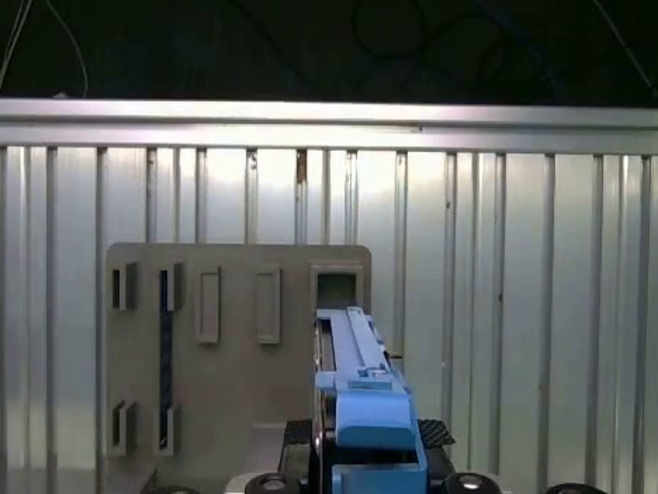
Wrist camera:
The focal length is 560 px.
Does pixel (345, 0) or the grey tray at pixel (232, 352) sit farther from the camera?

Pixel (345, 0)

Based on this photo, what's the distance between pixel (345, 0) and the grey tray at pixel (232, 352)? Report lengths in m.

1.04 m

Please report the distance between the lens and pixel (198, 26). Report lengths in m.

1.25 m

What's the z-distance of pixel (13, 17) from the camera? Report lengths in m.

1.25 m

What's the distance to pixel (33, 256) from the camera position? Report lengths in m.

0.44 m

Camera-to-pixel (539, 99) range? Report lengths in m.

1.27 m

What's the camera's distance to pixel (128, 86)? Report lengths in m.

1.26 m

